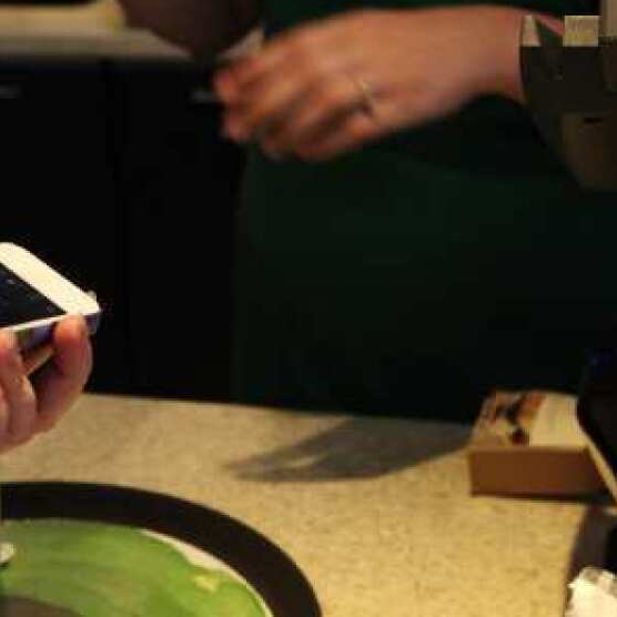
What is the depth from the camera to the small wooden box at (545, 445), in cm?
124.4
